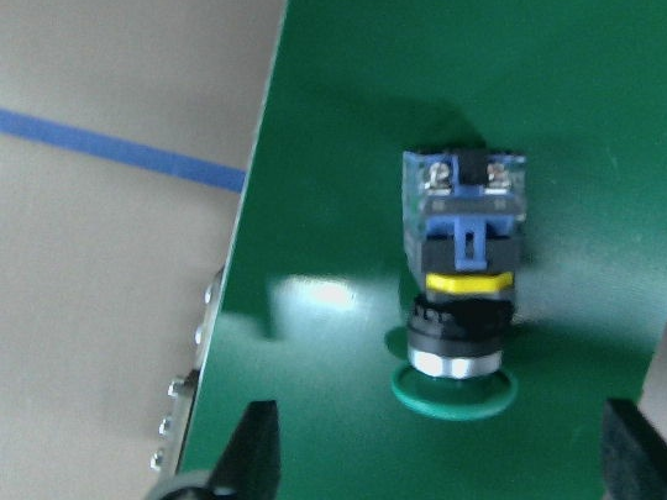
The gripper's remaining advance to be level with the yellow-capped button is 0.5 inches.
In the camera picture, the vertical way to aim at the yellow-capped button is up.
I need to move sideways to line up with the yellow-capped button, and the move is 0.3 inches to the right.
